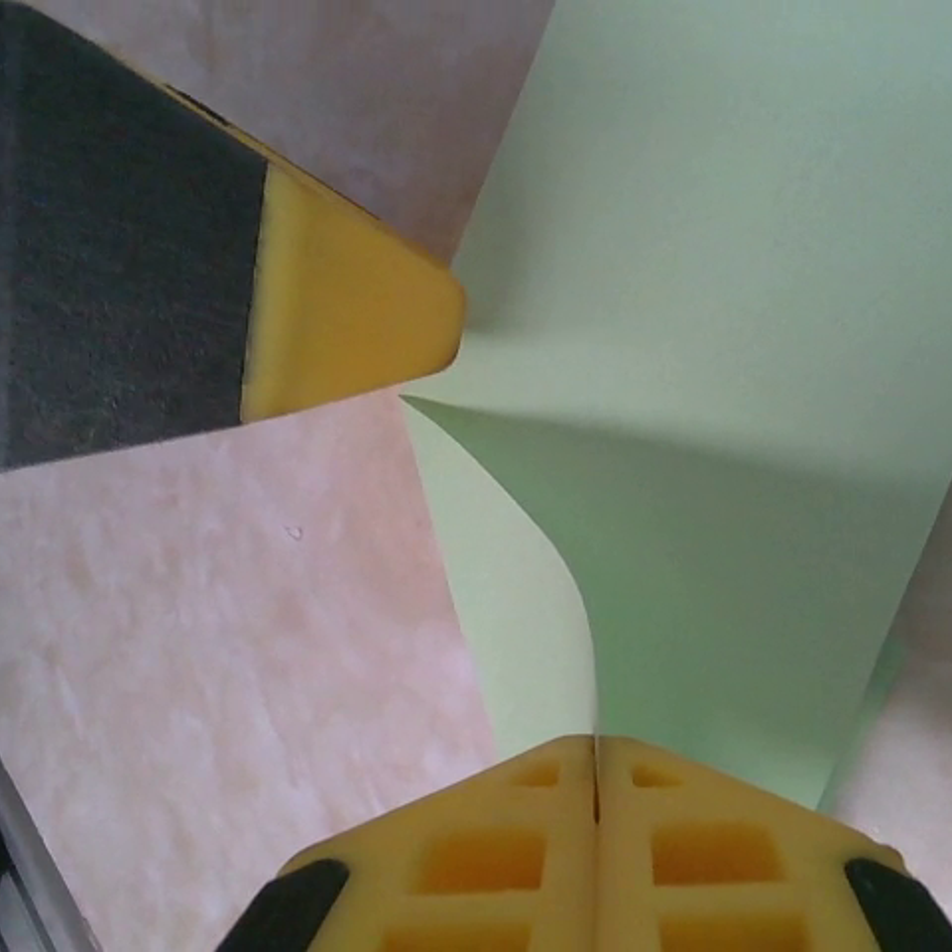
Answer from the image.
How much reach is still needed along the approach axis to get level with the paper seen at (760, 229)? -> roughly 78 millimetres
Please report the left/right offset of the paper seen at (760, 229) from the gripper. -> right: 31 millimetres
